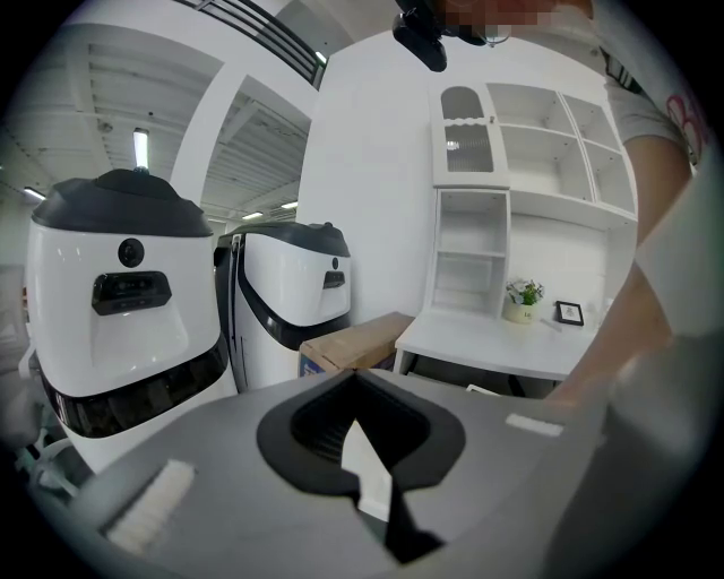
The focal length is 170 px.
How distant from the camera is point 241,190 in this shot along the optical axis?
3268 millimetres

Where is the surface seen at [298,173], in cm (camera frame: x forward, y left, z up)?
(275.2, 112.3, 213.3)

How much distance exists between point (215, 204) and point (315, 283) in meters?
5.590

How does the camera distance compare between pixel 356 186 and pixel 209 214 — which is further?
pixel 209 214

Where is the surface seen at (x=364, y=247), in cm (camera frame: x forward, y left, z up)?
(105.0, -4.1, 25.3)

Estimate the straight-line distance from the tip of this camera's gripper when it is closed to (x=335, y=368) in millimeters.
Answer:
304

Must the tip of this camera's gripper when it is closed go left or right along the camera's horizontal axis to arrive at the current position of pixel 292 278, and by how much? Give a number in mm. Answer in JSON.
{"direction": "left", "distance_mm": 239}

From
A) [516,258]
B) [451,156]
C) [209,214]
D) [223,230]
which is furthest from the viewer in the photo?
[223,230]

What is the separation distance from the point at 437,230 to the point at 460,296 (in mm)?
382

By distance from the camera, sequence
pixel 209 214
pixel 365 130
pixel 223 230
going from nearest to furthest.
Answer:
1. pixel 365 130
2. pixel 209 214
3. pixel 223 230

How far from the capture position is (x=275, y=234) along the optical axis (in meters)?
0.570

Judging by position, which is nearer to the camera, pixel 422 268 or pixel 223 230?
pixel 422 268

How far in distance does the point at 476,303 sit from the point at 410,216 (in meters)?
0.579

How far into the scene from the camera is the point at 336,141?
3.684 ft

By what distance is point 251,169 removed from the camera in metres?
2.448

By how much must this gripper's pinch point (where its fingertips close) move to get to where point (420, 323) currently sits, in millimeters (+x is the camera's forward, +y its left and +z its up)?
(369, -174, -55)

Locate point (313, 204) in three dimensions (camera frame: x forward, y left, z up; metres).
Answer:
(1.264, 0.354, 0.667)

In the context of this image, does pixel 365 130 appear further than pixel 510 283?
Yes

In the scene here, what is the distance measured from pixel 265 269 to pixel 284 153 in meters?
2.649

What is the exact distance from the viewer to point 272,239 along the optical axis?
563 mm

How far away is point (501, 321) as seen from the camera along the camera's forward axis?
55.2cm

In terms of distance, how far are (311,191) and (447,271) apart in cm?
119.3

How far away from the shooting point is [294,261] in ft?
1.895

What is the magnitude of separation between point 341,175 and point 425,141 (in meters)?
0.619

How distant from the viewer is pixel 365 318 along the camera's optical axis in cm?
107.8

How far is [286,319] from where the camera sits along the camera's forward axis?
57.7 centimetres

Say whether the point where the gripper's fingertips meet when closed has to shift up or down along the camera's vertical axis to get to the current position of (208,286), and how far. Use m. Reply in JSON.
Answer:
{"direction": "up", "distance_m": 0.055}
